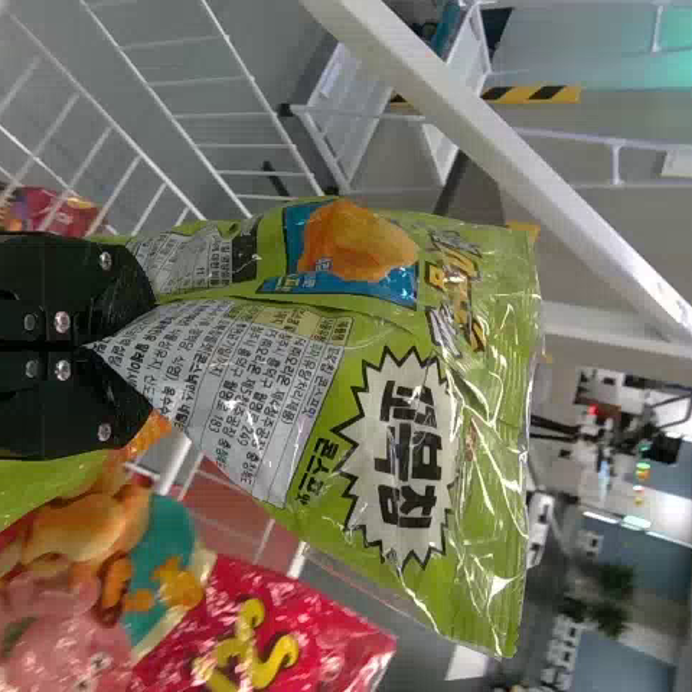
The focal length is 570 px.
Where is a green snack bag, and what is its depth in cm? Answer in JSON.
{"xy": [342, 349], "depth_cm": 13.3}
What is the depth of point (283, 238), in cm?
16.7
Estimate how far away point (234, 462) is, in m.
0.129
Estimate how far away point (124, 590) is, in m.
0.285
